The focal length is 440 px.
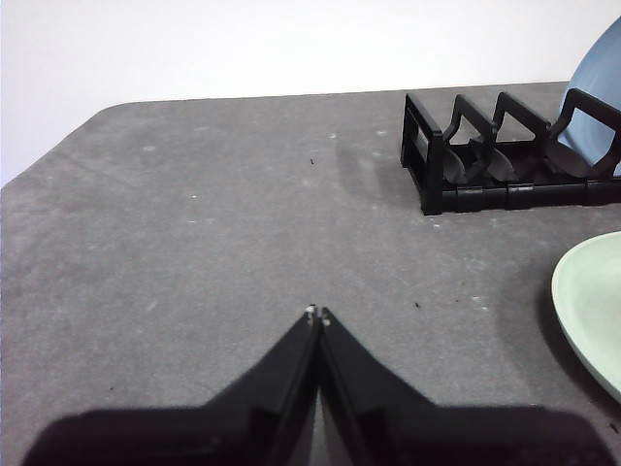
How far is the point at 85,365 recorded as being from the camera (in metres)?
0.271

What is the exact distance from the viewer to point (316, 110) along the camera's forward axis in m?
0.677

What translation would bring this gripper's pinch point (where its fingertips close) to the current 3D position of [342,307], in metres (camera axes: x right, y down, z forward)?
(0.017, 0.024, 0.173)

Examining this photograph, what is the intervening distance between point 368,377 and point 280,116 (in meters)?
0.612

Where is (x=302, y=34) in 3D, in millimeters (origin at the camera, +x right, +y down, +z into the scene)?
(-25, -319, 707)

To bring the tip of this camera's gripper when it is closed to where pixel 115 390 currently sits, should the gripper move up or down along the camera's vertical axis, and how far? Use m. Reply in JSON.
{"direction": "down", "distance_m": 0.064}

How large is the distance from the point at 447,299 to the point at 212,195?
25.9 cm

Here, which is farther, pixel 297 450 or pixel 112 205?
pixel 112 205

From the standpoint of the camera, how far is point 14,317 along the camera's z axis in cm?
31.0

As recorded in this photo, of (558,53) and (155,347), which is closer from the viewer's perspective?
(155,347)

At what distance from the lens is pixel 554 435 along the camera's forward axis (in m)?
0.052

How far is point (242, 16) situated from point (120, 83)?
231mm

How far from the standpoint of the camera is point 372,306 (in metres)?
0.306

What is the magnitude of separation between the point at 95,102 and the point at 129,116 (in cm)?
11.6

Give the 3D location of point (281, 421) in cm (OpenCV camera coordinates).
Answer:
(-0.6, 3.2, 7.4)

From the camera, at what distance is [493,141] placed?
38.1 cm

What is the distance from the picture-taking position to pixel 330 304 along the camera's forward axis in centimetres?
30.9

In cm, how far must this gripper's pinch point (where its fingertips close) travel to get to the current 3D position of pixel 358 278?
20.2

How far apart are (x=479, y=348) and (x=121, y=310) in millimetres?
242

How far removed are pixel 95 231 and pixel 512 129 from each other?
0.501 meters

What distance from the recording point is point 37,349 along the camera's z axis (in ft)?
0.934

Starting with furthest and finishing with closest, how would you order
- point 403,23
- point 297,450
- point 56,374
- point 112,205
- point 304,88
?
point 304,88, point 403,23, point 112,205, point 56,374, point 297,450

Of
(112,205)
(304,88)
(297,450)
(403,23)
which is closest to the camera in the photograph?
(297,450)

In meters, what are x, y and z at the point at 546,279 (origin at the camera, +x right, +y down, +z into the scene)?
(0.167, 0.033, 0.323)

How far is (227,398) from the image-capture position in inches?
3.19

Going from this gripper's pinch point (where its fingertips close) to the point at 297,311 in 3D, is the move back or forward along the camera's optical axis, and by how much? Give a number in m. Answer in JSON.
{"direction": "forward", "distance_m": 0.172}

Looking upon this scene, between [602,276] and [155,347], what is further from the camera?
[602,276]
